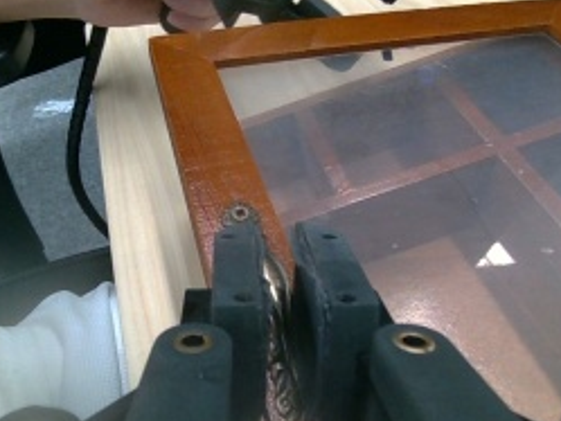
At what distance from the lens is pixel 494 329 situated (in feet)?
0.450

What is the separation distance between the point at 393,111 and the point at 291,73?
1.78 inches

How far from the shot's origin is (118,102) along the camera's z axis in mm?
361

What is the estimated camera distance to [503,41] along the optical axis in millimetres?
241

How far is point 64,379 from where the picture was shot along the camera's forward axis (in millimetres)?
306

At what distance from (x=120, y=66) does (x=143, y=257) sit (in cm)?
19.4

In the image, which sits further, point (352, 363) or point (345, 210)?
point (345, 210)

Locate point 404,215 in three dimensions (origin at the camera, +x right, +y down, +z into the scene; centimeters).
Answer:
(4.2, 0.2, 17.4)

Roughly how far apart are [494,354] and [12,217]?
0.457m

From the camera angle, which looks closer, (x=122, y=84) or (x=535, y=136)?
(x=535, y=136)

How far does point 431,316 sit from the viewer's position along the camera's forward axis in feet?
0.458

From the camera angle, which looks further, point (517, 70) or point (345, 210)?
point (517, 70)

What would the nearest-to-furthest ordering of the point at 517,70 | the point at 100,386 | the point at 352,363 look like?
the point at 352,363, the point at 517,70, the point at 100,386

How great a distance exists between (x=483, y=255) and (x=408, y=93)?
0.262ft

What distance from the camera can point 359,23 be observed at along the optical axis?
0.234 m

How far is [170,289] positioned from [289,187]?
0.111 metres

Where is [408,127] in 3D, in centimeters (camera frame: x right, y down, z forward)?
(5.0, -3.3, 20.1)

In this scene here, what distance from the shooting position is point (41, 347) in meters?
0.327

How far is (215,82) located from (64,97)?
164.0 centimetres

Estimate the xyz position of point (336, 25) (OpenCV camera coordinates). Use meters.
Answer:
(0.025, -0.084, 0.231)

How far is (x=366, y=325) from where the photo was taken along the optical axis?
7.9 centimetres

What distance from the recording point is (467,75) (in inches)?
8.80

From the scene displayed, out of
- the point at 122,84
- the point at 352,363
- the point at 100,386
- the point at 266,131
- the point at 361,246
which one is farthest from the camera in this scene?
the point at 122,84
